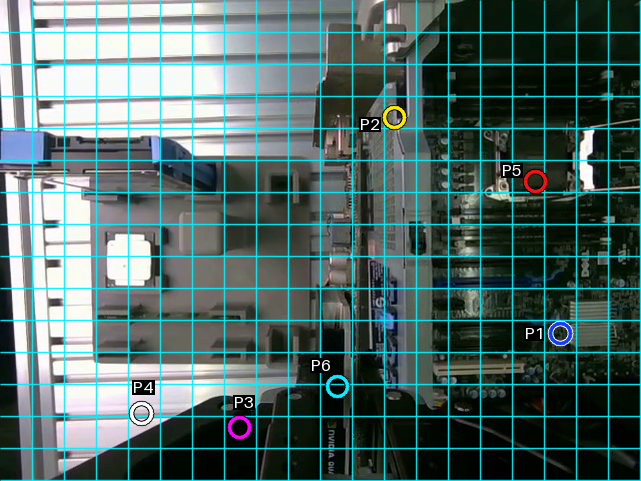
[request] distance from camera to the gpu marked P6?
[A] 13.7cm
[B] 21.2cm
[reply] [A]
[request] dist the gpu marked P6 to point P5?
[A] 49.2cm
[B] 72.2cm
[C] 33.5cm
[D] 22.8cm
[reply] [C]
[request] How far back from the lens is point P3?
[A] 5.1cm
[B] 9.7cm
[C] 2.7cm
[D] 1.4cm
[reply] [B]
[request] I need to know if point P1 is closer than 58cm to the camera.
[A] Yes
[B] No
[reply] [A]
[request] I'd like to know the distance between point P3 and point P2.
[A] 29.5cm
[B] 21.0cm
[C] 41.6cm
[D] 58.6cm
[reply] [B]
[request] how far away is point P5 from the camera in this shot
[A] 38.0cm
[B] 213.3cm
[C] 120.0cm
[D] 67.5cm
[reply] [A]
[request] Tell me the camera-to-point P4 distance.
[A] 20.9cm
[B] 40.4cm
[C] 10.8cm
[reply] [B]
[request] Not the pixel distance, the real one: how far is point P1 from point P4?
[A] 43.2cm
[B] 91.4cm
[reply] [A]
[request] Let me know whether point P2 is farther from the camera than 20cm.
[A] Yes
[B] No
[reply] [A]
